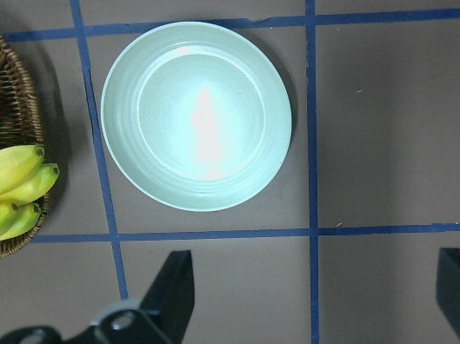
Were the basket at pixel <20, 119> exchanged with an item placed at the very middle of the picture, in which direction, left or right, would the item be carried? left
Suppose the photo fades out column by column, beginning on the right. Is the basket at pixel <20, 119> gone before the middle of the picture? no
